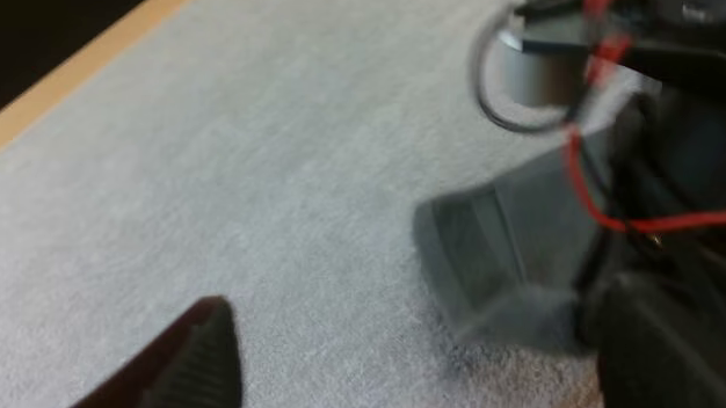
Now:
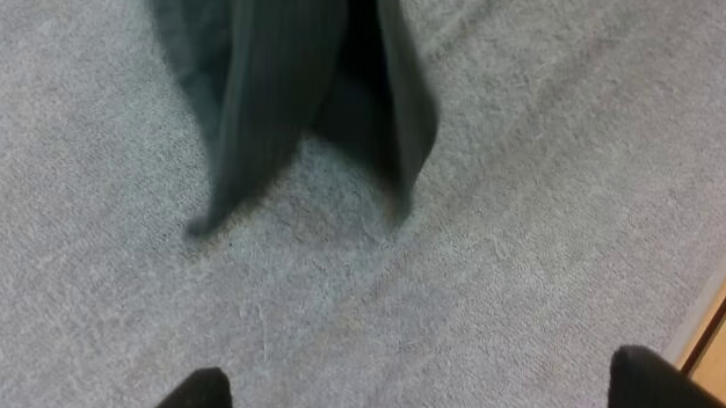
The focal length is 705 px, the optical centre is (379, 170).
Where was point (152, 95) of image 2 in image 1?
[390, 221]
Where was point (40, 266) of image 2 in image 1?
[304, 361]
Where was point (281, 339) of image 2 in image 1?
out of view
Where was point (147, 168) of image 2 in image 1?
[387, 281]
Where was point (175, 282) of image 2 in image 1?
[410, 380]
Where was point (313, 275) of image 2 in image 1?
[530, 380]
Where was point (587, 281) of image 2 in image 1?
out of view
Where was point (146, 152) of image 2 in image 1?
[386, 268]
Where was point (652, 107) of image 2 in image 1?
out of view
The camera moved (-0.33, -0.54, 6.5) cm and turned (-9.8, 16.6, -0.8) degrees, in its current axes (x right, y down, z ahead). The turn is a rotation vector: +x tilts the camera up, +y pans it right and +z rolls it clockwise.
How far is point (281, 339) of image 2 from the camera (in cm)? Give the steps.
Same point in image 1: out of view, so can't triangulate
Depth by eye ≈ 36.0 cm
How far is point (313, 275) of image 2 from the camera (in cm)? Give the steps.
Same point in image 1: (530, 380)
Lens distortion: small
Corrected for the turn = (530, 380) rotated by (9.8, -16.6, 0.8) degrees = (319, 251)
Parallax in y = 251 - 275 = -24 px
Pixels from centre = 251 - 170 = 81 px
Depth = (focal length * move down - pixels from centre * move ahead) / parallax = (705 * (-0.54) - 81 * 6.5) / (-24) = (-380.7 - 526.5) / (-24) = -907.2 / (-24) = 37.8 cm
